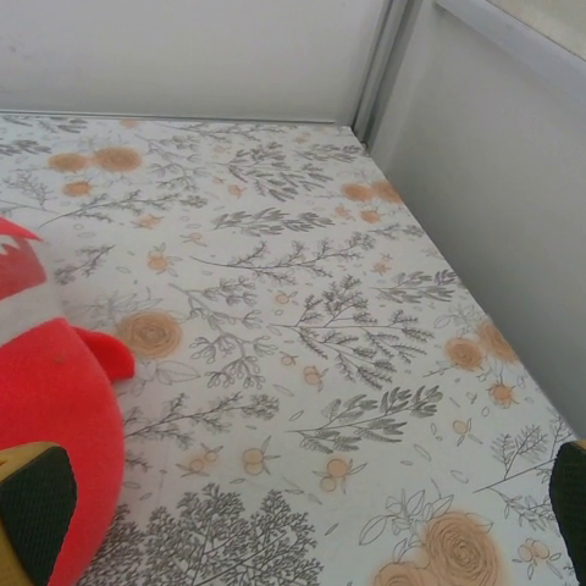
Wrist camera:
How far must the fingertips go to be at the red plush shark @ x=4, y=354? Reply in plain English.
I estimate 162 mm.
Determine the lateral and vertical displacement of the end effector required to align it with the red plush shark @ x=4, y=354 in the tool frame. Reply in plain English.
Move 126 mm to the left and 37 mm down.
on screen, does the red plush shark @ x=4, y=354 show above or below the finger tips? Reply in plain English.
The red plush shark @ x=4, y=354 appears above the finger tips in the photo.
